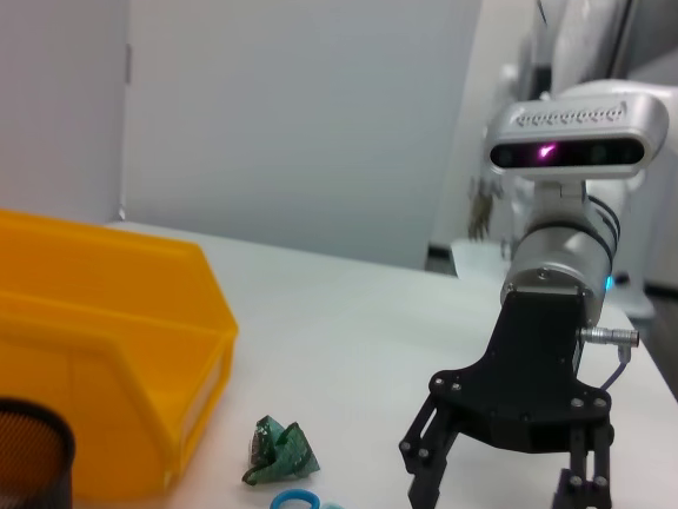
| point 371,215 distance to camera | 0.89m. |
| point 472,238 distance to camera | 2.46m. |
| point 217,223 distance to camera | 0.89m. |
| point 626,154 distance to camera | 0.38m. |
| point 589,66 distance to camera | 1.75m. |
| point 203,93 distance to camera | 0.83m. |
